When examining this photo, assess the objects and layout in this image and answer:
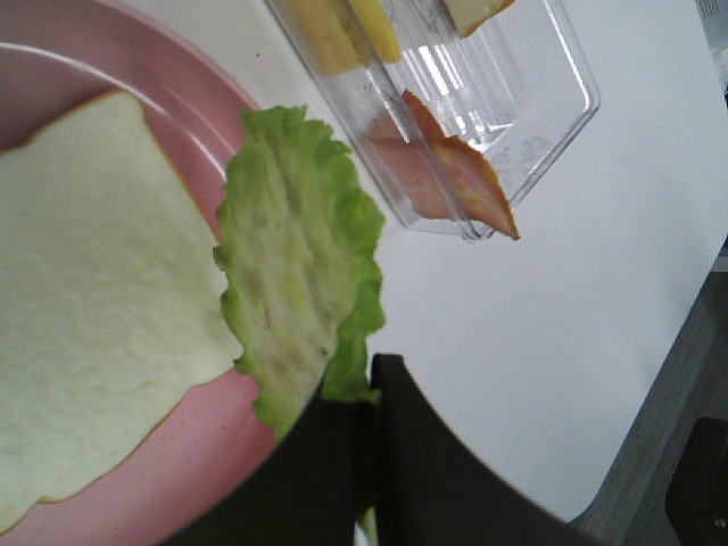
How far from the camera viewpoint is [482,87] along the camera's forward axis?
1.074 feet

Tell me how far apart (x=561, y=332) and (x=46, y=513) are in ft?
1.003

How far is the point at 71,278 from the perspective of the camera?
0.569ft

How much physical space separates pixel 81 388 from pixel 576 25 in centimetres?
37.7

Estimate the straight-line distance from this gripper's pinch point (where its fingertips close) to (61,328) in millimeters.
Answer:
104

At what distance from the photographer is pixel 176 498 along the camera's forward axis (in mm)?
208

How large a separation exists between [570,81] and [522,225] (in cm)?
9.0

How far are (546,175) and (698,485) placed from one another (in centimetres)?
28.4

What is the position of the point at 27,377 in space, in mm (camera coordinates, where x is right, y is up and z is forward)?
(-97, -38, 166)

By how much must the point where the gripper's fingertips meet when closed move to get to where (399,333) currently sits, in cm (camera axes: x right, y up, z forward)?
(2.0, -1.3, 17.1)

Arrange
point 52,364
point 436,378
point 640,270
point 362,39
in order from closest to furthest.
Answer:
point 52,364
point 362,39
point 436,378
point 640,270

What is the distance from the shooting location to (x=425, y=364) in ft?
0.990

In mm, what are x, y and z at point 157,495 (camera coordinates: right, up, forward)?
(-74, -90, 206)

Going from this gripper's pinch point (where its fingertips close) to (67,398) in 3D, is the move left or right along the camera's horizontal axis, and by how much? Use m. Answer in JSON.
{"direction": "left", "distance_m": 0.089}

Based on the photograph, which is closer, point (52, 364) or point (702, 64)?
point (52, 364)

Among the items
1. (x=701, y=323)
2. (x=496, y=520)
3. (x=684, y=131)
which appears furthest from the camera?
(x=701, y=323)

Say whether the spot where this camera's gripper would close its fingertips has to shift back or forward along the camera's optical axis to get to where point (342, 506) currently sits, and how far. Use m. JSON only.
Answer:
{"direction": "back", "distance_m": 0.054}

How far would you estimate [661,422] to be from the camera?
1.942 meters

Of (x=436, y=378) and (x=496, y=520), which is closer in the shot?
(x=496, y=520)

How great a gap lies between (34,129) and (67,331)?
69mm

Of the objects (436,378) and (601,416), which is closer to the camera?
(436,378)

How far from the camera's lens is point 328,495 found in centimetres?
6.9

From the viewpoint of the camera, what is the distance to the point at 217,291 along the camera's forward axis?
0.660ft

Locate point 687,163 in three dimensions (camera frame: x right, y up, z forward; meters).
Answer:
(0.282, 0.074, 0.491)

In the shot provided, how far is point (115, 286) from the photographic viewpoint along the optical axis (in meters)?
0.181

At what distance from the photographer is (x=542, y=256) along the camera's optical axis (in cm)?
36.6

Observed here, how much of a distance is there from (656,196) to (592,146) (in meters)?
0.098
